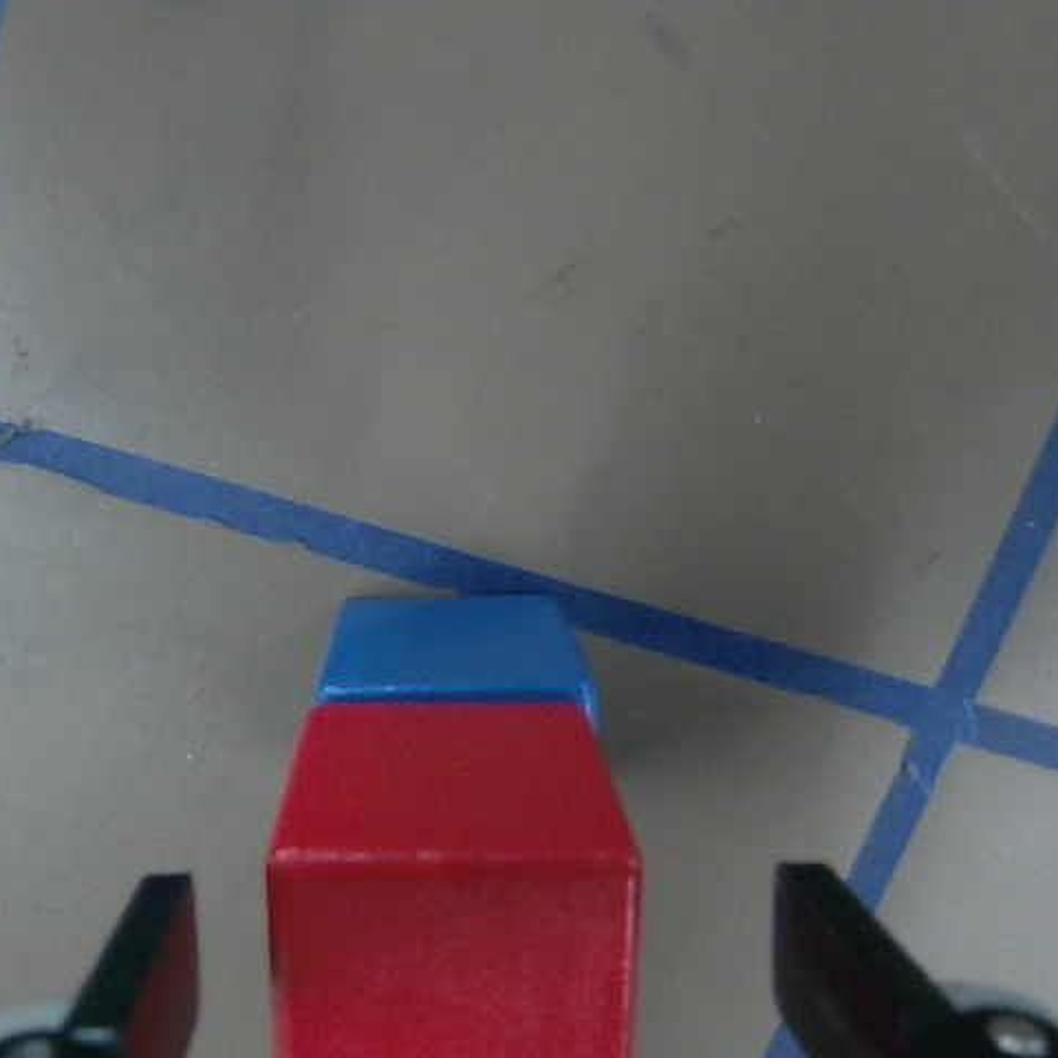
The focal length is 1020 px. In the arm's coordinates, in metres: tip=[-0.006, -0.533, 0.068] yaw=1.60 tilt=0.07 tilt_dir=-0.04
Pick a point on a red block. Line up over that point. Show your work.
Red block: at (455, 884)
Spot straight below the gripper: (479, 900)
Error right in the picture ≈ -0.005 m
Error up in the picture ≈ 0.016 m
Picture right, in the arm's axes = (cos(yaw), sin(yaw)) = (cos(1.60), sin(1.60)) = (-0.029, 1.000)
Picture up, in the arm's axes = (-sin(yaw), cos(yaw)) = (-1.000, -0.029)
Move = error right · picture right + error up · picture up = -0.005 · (-0.029, 1.000) + 0.016 · (-1.000, -0.029) = (-0.016, -0.005) m
Goal = tip + move = (-0.006, -0.533) + (-0.016, -0.005) = (-0.022, -0.538) m
Length of the move = √((-0.016)² + (-0.005)²) = 0.017 m
Already lined up (within 0.02 m)? 0.017 < 0.02, so yes
